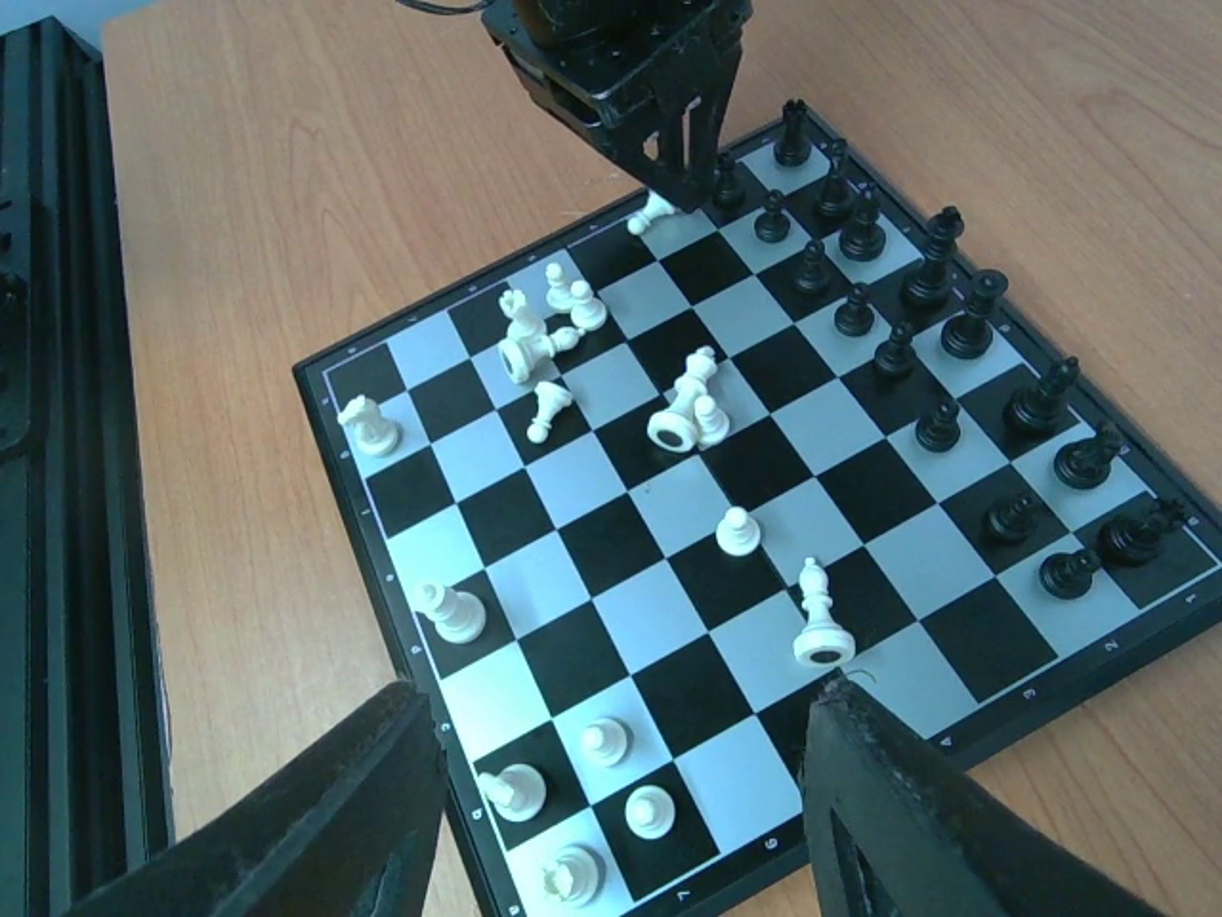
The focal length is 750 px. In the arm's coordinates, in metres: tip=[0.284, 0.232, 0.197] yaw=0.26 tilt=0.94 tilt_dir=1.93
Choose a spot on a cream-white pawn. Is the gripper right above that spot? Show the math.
Cream-white pawn: pixel (375, 434)
Spot straight below the gripper: (694, 798)
Error right in the image ≈ -0.127 m
Error up in the image ≈ 0.138 m
Image right, in the arm's axes = (cos(yaw), sin(yaw)) = (cos(0.26), sin(0.26)) = (0.966, 0.257)
Image up, in the arm's axes = (-sin(yaw), cos(yaw)) = (-0.257, 0.966)
Move = error right · image right + error up · image up = -0.127 · (0.966, 0.257) + 0.138 · (-0.257, 0.966) = (-0.158, 0.101) m
New position = tip + move = (0.284, 0.232) + (-0.158, 0.101) = (0.126, 0.333) m
Length of the move = √((-0.158)² + 0.101²) = 0.188 m
Lined up (within 0.02 m)? 0.188 ≥ 0.02, so no
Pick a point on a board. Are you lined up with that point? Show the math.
Board: pixel (579, 535)
Spot straight below the gripper: (694, 798)
Error right in the image ≈ -0.040 m
Error up in the image ≈ 0.094 m
Image right, in the arm's axes = (cos(yaw), sin(yaw)) = (cos(0.26), sin(0.26)) = (0.966, 0.257)
Image up, in the arm's axes = (-sin(yaw), cos(yaw)) = (-0.257, 0.966)
Move = error right · image right + error up · image up = -0.040 · (0.966, 0.257) + 0.094 · (-0.257, 0.966) = (-0.063, 0.081) m
New position = tip + move = (0.284, 0.232) + (-0.063, 0.081) = (0.221, 0.313) m
Length of the move = √((-0.063)² + 0.081²) = 0.103 m
Lined up (within 0.02 m)? 0.103 ≥ 0.02, so no
